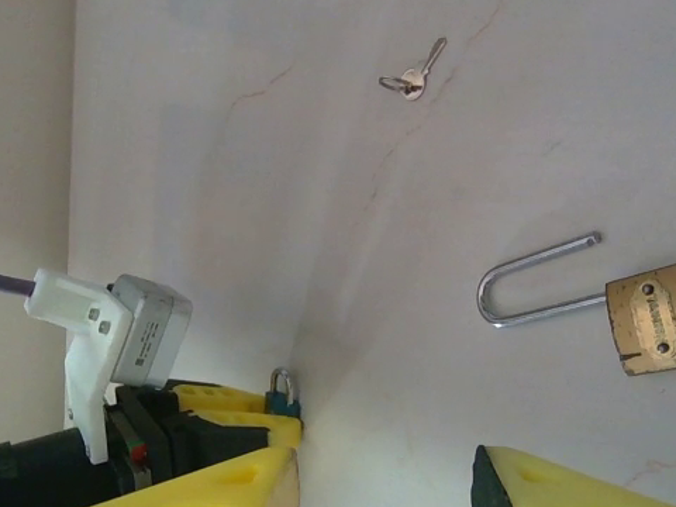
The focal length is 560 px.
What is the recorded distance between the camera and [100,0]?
2.017 feet

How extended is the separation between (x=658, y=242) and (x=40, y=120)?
73.0 cm

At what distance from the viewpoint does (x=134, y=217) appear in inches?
20.64

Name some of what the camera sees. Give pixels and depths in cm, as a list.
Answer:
- table (637, 80): 17.2 cm

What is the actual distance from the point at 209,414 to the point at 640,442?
0.668 ft

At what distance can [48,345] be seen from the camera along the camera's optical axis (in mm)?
734

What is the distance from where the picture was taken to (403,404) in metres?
0.249

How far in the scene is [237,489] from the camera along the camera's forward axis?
75mm

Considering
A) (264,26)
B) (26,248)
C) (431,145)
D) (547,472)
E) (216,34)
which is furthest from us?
(26,248)

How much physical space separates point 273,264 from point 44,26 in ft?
1.835

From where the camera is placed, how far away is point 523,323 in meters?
0.201

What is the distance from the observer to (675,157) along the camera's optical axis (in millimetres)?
162

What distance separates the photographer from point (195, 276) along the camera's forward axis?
421mm

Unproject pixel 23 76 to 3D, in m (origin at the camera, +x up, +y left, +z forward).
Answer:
(0.210, 0.374, 0.695)

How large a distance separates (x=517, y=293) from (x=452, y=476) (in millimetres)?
84

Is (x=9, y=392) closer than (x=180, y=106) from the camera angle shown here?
No

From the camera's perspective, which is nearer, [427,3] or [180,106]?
[427,3]

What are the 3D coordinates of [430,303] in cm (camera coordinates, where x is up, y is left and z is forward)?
(-2.2, -4.0, 23.8)
